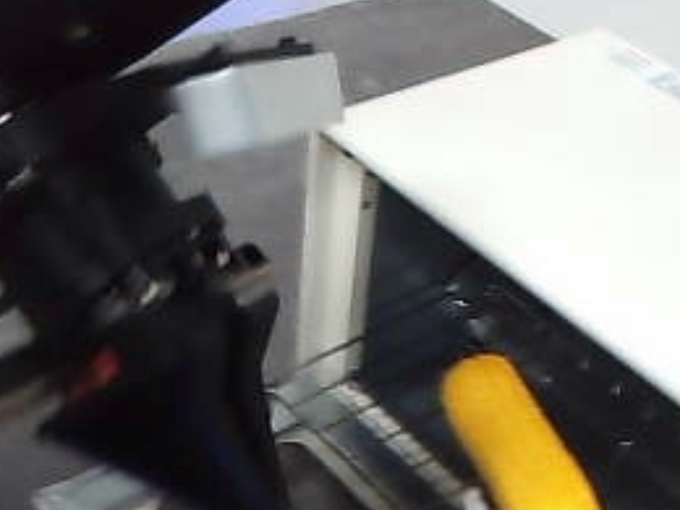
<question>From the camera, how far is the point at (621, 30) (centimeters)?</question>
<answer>107.1 cm</answer>
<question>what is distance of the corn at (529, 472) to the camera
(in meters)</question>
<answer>0.509 m</answer>
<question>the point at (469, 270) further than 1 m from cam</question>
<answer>No</answer>
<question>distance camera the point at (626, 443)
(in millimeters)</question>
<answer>641 mm</answer>
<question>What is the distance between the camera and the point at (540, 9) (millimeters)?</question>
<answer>1142 mm</answer>
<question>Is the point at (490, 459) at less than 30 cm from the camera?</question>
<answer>No</answer>
